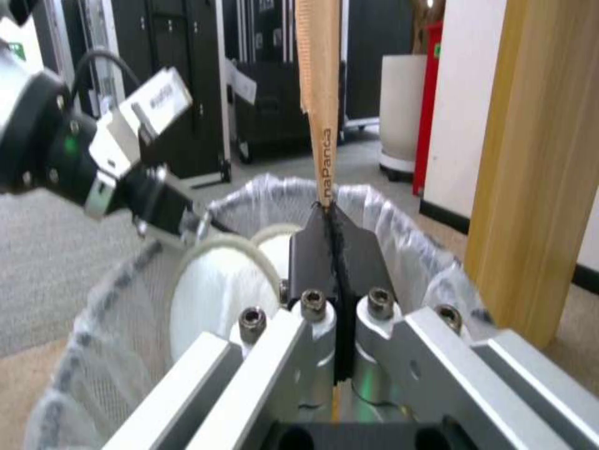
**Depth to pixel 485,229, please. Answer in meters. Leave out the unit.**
0.403

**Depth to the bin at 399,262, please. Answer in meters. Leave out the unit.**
0.232

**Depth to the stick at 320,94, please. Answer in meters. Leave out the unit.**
0.117

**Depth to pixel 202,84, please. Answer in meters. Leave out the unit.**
1.504

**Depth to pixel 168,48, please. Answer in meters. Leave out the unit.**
1.383

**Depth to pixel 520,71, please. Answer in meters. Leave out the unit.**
0.341

